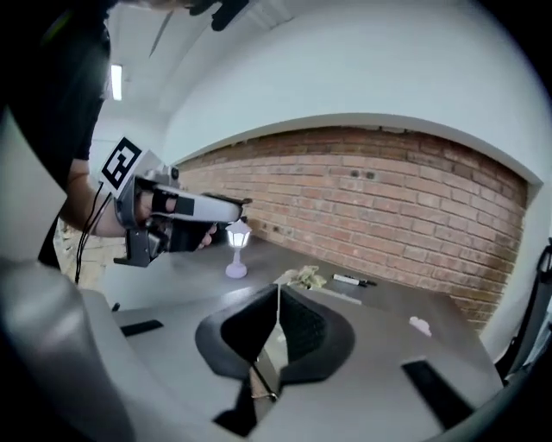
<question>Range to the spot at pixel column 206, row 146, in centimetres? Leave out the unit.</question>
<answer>101.5</answer>
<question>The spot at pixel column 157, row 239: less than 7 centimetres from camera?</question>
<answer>Nope</answer>
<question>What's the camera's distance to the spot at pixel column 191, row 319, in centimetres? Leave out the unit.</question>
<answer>22.3</answer>
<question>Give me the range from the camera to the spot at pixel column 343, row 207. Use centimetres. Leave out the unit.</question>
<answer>58.3</answer>
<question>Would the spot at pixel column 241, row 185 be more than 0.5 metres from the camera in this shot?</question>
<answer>Yep</answer>
